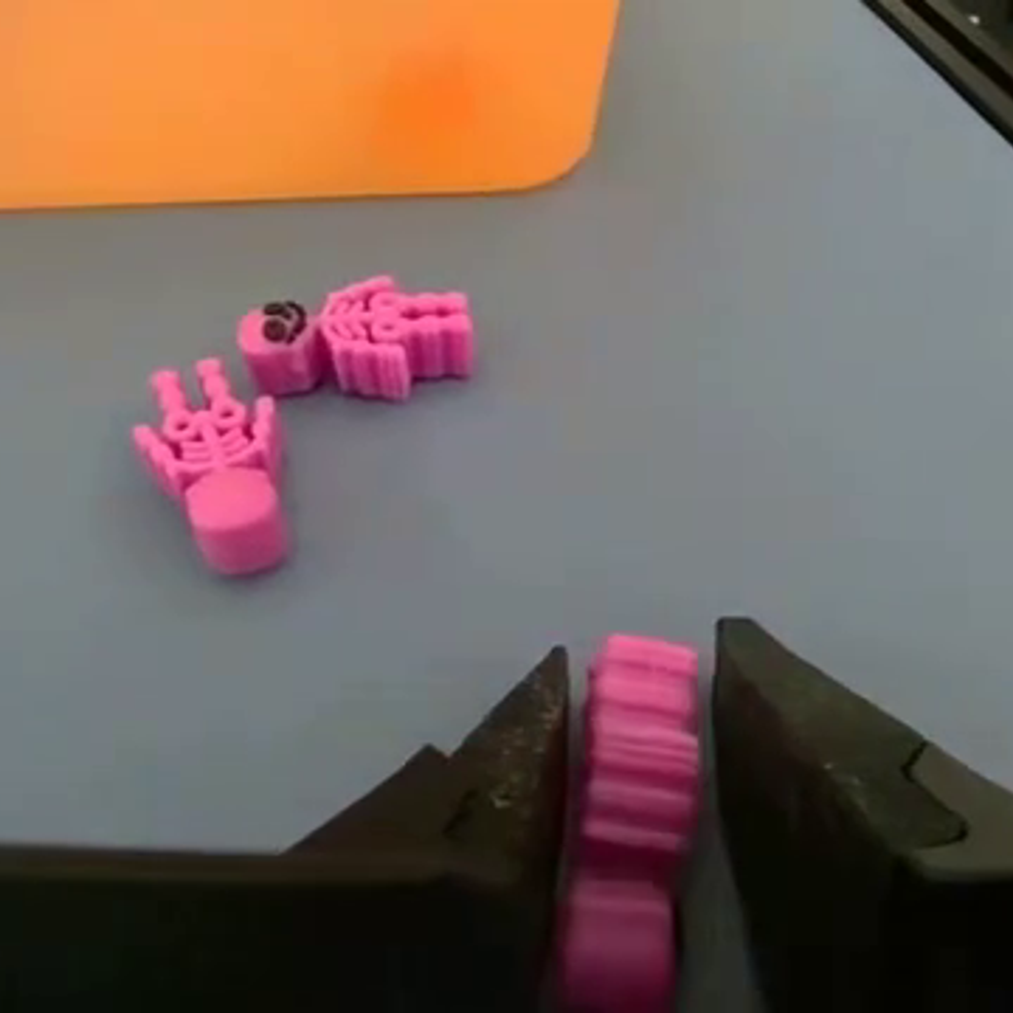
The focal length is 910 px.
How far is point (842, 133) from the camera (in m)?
0.186
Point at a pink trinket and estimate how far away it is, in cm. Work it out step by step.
Pixel: (623, 803)
Edge pixels: (577, 820), (694, 834)
Span in the image = sqrt((694 - 577)^2 + (834 - 820)^2) = 118 px
Physical span ≈ 1.2 cm
Distance = focal length * physical span / span in the image = 910 * 1.2 / 118 = 9.3 cm
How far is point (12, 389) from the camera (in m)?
0.141
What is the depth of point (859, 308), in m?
0.152
